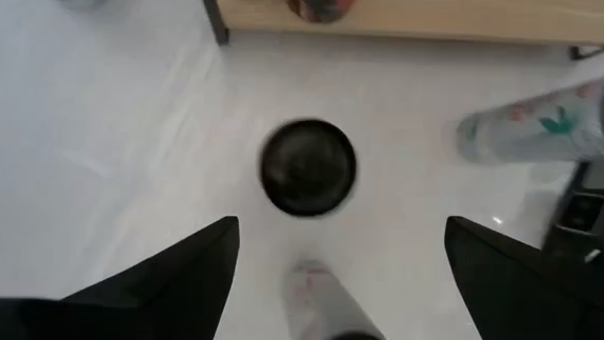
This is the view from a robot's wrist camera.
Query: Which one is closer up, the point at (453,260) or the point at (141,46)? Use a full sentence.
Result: In the depth comparison of the point at (453,260) and the point at (141,46), the closer one is the point at (453,260).
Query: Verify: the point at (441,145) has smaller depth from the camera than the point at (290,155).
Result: no
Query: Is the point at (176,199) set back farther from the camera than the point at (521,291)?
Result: yes
